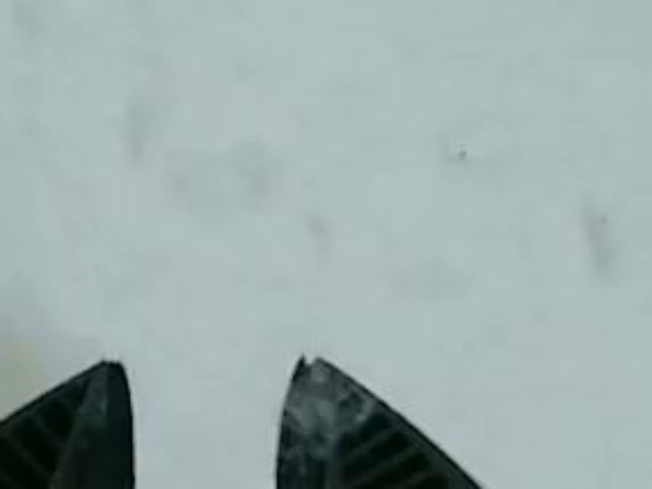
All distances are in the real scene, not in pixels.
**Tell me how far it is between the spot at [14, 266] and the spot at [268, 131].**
The distance of the spot at [14, 266] from the spot at [268, 131] is about 55 mm.

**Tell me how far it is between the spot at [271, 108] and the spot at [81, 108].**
The distance of the spot at [271, 108] from the spot at [81, 108] is about 37 mm.

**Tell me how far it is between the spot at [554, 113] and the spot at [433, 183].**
The distance of the spot at [554, 113] from the spot at [433, 183] is about 35 mm.

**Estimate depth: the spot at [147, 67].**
The scene depth at the spot at [147, 67] is 185 mm.

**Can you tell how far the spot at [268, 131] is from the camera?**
The scene depth at the spot at [268, 131] is 194 mm.

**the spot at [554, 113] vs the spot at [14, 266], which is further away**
Between the spot at [554, 113] and the spot at [14, 266], the greater distance from the camera belongs to the spot at [554, 113].

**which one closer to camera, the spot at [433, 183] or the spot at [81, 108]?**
The nearer to the camera, of the spot at [433, 183] and the spot at [81, 108], is the spot at [81, 108].

